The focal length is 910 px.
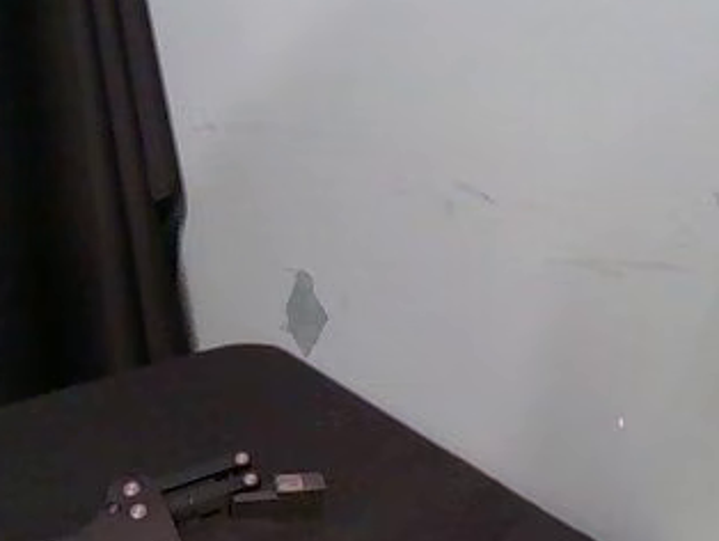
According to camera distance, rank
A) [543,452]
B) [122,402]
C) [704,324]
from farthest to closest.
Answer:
1. [122,402]
2. [543,452]
3. [704,324]

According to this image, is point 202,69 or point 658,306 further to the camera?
point 202,69

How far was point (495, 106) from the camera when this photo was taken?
0.499 m

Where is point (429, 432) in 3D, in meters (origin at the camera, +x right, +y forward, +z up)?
(0.048, 0.617, -0.112)

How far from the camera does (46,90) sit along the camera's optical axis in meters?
0.859

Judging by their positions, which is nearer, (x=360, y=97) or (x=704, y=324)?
(x=704, y=324)

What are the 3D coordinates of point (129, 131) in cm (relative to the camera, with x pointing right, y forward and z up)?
(-21.7, 87.0, 12.9)

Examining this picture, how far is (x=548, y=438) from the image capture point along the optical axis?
515 mm

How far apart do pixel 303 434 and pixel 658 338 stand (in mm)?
276

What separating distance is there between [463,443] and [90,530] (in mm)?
346

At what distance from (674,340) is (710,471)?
6.5 centimetres

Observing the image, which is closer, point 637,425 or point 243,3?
point 637,425

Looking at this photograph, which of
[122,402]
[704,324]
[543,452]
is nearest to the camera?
[704,324]

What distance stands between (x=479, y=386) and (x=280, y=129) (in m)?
0.266

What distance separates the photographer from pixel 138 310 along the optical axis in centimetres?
92.7

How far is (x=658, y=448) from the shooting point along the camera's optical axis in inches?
17.58

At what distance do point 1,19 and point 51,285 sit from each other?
25.1cm

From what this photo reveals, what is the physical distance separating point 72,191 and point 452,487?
1.697ft

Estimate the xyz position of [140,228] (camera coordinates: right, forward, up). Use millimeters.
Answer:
(-215, 899, 40)

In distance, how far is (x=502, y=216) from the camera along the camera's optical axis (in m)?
0.511

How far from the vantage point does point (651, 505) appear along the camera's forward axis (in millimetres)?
458

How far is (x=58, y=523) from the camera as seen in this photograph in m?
0.539

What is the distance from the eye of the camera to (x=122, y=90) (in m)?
0.858
